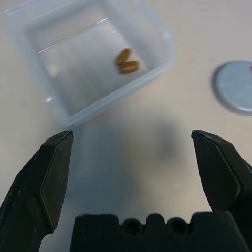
### Guess how far the box seen at (56, 99) is from the lens. In centimetres, please. Digits only.
18.1

### How far is point (98, 201) from me, looking through this camera? In centimetres, please. Digits only.
15.1

### please estimate depth for point (164, 137)
In centimetres, please. Digits only.
16.5

